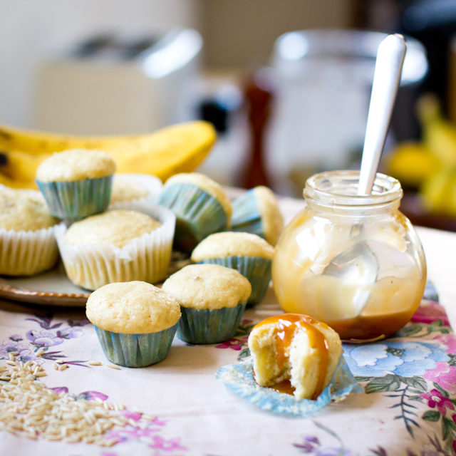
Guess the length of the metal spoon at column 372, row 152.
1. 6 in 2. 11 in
1
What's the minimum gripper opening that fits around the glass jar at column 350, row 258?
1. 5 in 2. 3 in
2
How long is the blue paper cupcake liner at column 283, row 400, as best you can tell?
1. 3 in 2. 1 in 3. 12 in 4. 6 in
1
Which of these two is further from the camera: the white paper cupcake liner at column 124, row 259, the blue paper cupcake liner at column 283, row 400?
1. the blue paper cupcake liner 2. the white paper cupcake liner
2
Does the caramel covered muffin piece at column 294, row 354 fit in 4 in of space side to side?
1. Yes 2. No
1
